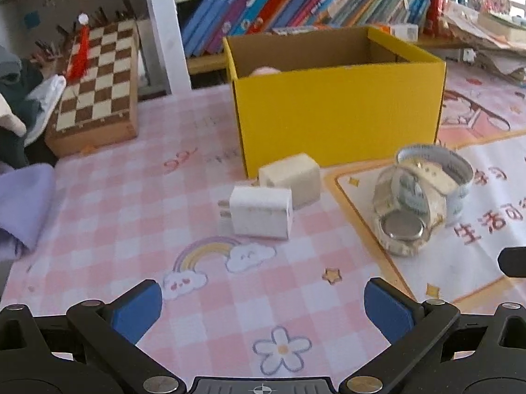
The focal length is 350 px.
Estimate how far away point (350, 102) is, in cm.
34.0
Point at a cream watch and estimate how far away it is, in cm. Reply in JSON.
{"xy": [405, 224], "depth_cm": 26.4}
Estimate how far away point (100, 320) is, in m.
0.08
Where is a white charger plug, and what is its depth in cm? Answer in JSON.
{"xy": [260, 211], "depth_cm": 28.9}
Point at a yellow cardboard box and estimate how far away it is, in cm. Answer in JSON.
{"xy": [337, 110], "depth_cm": 34.5}
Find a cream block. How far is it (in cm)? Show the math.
Pixel: (291, 178)
Edge pixels: (283, 159), (300, 207)
Size in the image = sqrt((300 - 283)^2 + (207 - 159)^2) = 51 px
Physical size ≈ 4.9 cm
Distance from the camera = focal length * physical size / size in the image = 350 * 4.9 / 51 = 33.6 cm
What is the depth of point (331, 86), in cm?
32.6
